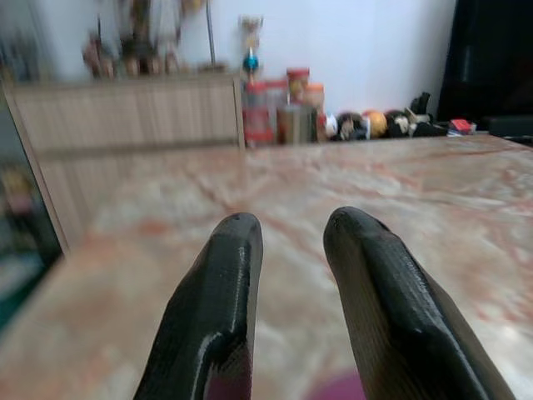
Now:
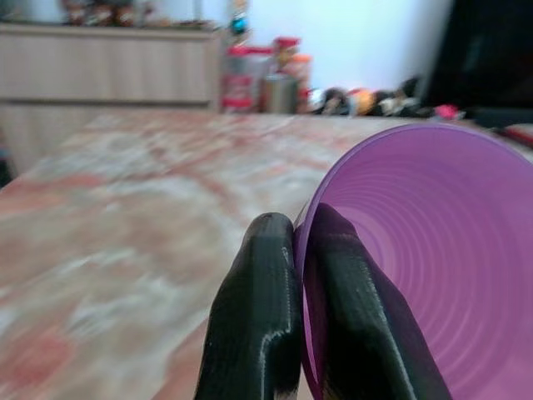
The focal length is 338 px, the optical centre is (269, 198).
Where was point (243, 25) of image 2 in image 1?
[256, 62]
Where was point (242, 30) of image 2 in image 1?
[255, 67]
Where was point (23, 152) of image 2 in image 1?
[61, 203]
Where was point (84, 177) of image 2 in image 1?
[148, 225]
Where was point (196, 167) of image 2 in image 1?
[252, 205]
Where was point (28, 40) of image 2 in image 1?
[66, 98]
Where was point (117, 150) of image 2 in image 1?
[169, 195]
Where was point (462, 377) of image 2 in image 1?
out of view
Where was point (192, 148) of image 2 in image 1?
[240, 186]
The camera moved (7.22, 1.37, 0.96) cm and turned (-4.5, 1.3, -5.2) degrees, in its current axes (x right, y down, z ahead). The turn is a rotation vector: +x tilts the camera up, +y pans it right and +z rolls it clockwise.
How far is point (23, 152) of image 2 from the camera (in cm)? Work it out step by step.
In image 1: (61, 203)
Lens distortion: small
Without the rotation = (61, 203) rotated by (4.5, -1.3, 5.2) degrees = (51, 157)
Parallax in x = 51 - 23 = 28 px
Pixels from centre = 51 - 269 = -218 px
Depth = (focal length · move right - pixels from centre · move ahead) / parallax = (338 · 7.22 - (-218) · 0.96) / 28 = (2440.36 - (-209.28)) / 28 = 2649.64 / 28 = 94.6 cm
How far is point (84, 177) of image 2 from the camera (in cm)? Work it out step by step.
In image 1: (148, 225)
Lens distortion: small
Without the rotation = (148, 225) rotated by (4.5, -1.3, 5.2) degrees = (139, 187)
Parallax in x = 139 - 84 = 55 px
Pixels from centre = 139 - 269 = -130 px
Depth = (focal length · move right - pixels from centre · move ahead) / parallax = (338 · 7.22 - (-130) · 0.96) / 55 = (2440.36 - (-124.8)) / 55 = 2565.16 / 55 = 46.6 cm
